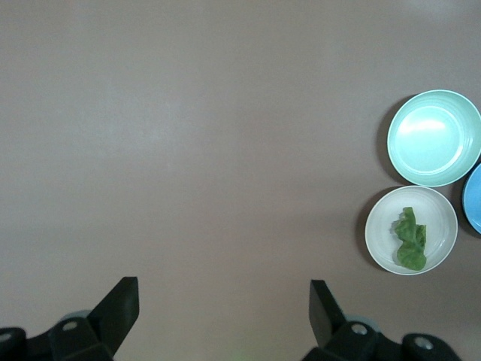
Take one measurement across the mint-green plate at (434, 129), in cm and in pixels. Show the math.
Real span ~ 19.6 cm
Edge pixels: (434, 90), (434, 186)
Span in pixels = 186 - 90 = 96 px
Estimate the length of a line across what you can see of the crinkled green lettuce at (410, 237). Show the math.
Real span ~ 13.6 cm
Edge pixels: (410, 207), (410, 268)
Span in pixels = 268 - 207 = 61 px
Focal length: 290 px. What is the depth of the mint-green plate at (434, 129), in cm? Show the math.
Depth = focal length * real span / span in pixels = 290 * 19.6 / 96 = 59.2 cm
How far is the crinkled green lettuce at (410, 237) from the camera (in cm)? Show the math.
Depth = focal length * real span / span in pixels = 290 * 13.6 / 61 = 64.7 cm
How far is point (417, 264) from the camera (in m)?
0.624
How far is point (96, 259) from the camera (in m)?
0.654
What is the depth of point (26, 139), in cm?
62.2
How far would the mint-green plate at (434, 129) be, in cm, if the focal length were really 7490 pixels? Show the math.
Depth = focal length * real span / span in pixels = 7490 * 19.6 / 96 = 1529.2 cm
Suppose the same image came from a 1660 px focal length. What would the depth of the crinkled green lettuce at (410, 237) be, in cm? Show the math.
Depth = focal length * real span / span in pixels = 1660 * 13.6 / 61 = 370.1 cm
